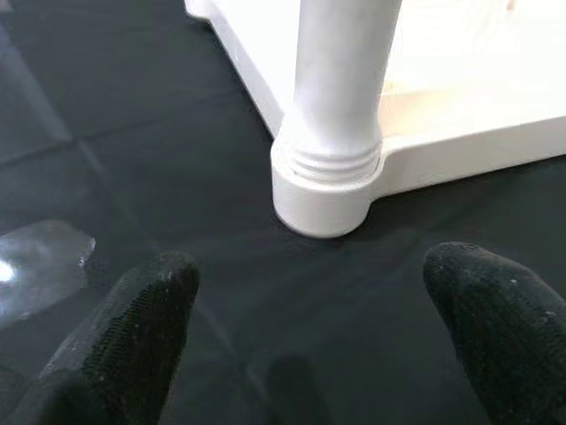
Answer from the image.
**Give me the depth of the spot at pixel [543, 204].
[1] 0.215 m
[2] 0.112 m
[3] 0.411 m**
[1]

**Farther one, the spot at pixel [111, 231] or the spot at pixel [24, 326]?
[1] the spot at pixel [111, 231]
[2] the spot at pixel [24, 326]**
[1]

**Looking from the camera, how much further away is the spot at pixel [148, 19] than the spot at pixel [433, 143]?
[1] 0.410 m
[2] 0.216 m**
[2]

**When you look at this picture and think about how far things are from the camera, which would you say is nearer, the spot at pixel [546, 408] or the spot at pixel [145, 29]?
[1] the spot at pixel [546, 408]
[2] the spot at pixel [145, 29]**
[1]

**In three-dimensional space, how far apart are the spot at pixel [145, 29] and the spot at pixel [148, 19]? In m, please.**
0.026 m

